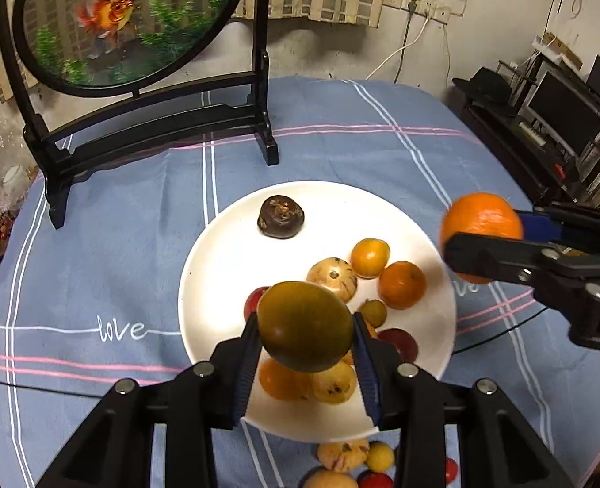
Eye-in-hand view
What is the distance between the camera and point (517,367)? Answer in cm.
21.6 centimeters
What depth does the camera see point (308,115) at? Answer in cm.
42.2 centimeters
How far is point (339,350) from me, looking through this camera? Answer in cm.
10.0 centimeters
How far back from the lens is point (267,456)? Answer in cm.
17.2 centimeters
